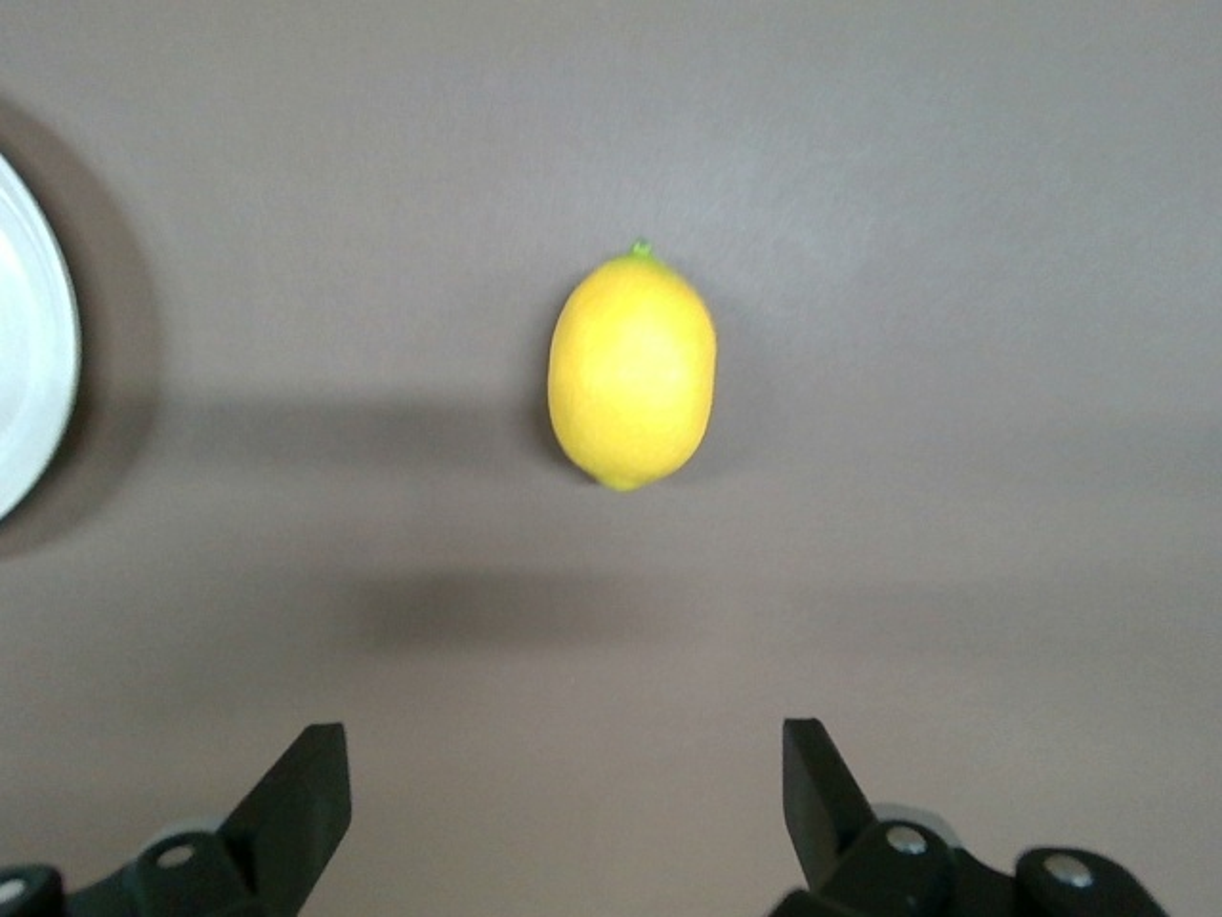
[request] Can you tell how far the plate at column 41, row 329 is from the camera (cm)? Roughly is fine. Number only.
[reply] 28
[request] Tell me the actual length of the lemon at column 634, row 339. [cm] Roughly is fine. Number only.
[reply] 9
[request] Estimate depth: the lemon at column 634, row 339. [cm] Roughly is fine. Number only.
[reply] 25
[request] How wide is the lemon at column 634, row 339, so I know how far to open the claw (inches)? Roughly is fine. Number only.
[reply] 2
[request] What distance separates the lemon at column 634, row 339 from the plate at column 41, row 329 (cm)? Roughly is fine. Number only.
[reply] 23
